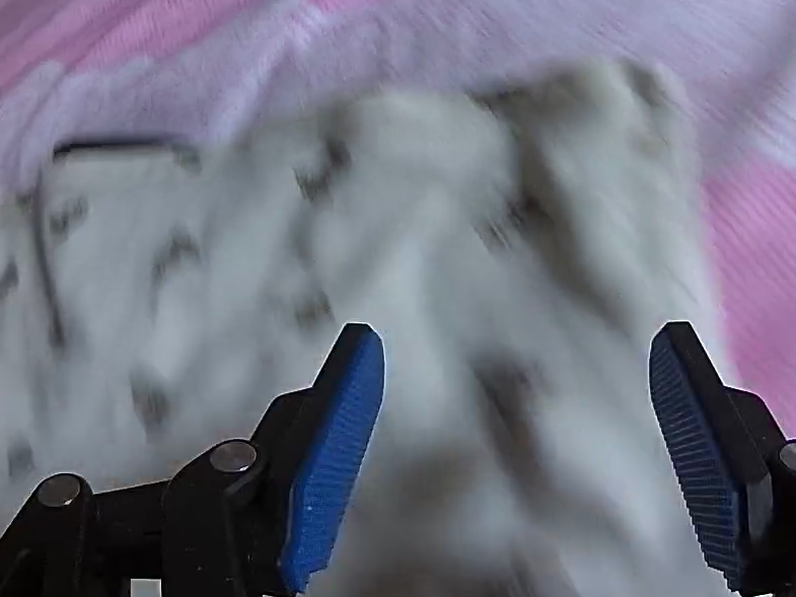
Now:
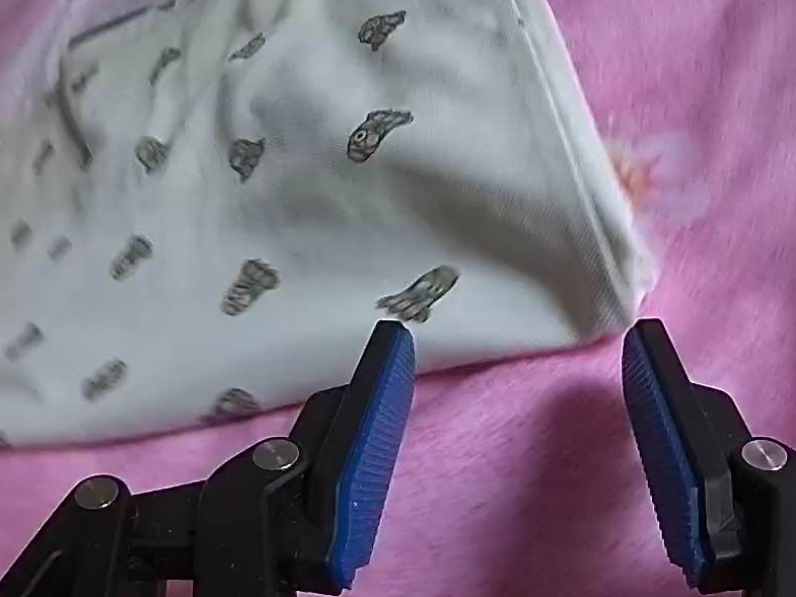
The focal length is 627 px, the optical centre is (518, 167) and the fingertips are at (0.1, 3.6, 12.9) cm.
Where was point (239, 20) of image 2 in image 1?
[293, 245]
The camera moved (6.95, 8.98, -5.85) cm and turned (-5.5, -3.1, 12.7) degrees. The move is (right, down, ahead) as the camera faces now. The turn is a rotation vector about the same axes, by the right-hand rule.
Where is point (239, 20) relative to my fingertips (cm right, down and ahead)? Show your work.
In image 1: (293, 245)
Lens distortion: too large to triangulate
Depth by eye: about 25.3 cm
Right of the camera: about -12.4 cm
Down from the camera: about -6.5 cm
Offset = (right, down, depth) - fingertips = (-12.4, -6.5, 25.3) - (0.1, 3.6, 12.9) = (-12.5, -10.1, 12.4) cm
Would closing now pinch that exact spot? no
